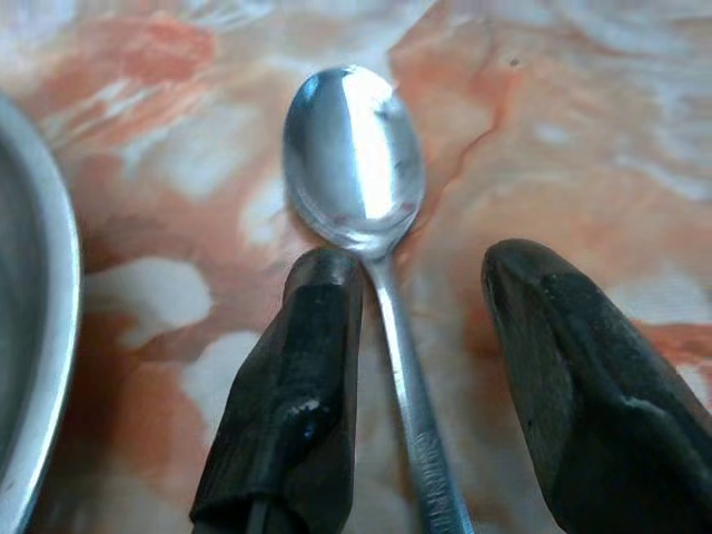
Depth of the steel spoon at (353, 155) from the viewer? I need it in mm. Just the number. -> 120
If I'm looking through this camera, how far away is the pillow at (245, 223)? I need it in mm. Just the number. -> Not in view.
